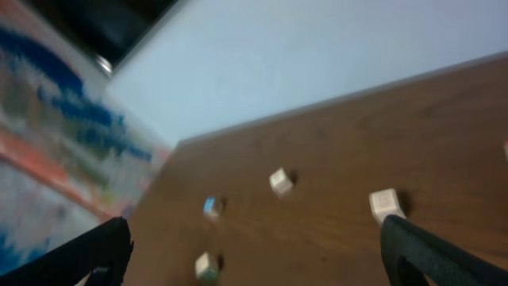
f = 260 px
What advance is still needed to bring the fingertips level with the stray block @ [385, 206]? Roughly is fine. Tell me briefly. Looks like 0.19 metres.
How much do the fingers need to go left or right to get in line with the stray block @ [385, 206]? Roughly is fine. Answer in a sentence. My estimate is 0.17 metres to the right.
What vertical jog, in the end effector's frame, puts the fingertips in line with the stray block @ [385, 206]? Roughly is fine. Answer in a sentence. Shift 0.14 metres down.
